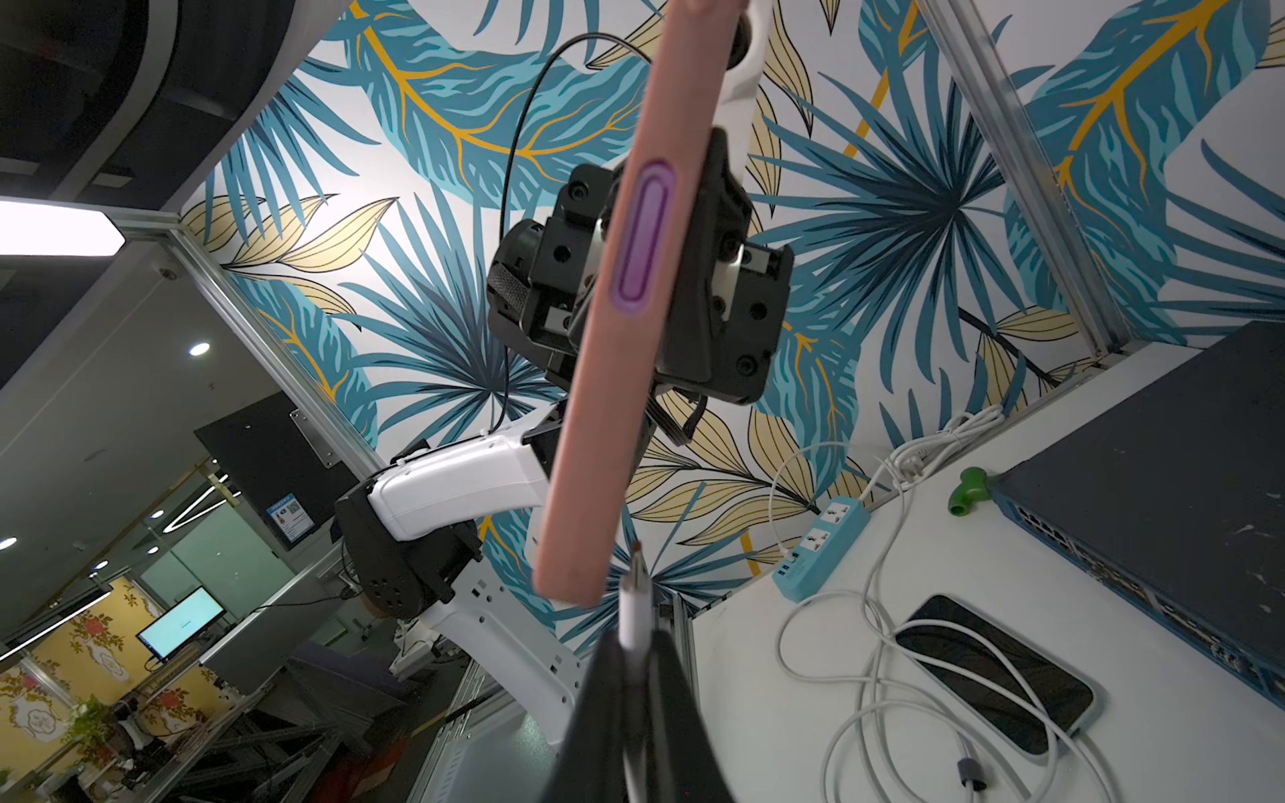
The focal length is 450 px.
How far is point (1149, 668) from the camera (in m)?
0.341
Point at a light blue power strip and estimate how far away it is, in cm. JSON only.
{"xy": [824, 548], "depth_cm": 60.8}
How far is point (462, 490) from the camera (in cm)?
37.1
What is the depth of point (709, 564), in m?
0.772
